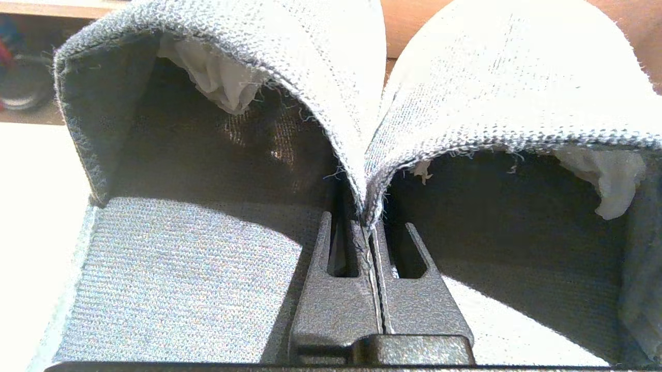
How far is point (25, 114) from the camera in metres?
0.83

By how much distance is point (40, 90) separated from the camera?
2.738 feet
